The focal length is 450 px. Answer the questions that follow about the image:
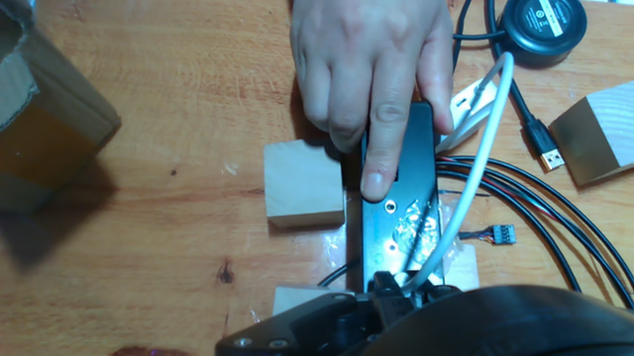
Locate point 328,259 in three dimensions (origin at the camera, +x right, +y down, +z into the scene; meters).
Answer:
(0.004, 0.056, 0.315)

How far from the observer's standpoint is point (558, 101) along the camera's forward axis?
1.103 ft

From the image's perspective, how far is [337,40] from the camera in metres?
0.226

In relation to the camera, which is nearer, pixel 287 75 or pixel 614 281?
pixel 614 281

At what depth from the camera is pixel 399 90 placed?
0.737 ft

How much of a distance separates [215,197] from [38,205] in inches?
5.04

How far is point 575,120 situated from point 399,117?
14.6cm

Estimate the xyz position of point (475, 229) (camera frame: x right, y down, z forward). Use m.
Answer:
(0.106, 0.035, 0.315)

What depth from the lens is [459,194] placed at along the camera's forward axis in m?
0.322

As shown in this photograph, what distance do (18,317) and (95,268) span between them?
0.203ft

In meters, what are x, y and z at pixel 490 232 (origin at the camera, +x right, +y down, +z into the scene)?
(0.117, 0.037, 0.313)

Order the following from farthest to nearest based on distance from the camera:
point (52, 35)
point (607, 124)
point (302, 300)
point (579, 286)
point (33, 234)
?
point (52, 35) > point (33, 234) > point (579, 286) > point (607, 124) > point (302, 300)

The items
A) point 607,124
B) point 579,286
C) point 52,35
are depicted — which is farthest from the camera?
point 52,35

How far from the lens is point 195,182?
1.092ft

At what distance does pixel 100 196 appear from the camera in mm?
333

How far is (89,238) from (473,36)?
31.8cm

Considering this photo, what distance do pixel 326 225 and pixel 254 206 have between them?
5.5 cm

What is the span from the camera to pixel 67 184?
33.6cm

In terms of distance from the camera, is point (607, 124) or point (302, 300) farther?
point (607, 124)

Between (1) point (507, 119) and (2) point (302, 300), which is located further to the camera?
(1) point (507, 119)

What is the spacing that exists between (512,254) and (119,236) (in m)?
0.278

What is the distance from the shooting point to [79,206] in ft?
1.088

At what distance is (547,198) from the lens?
319 millimetres
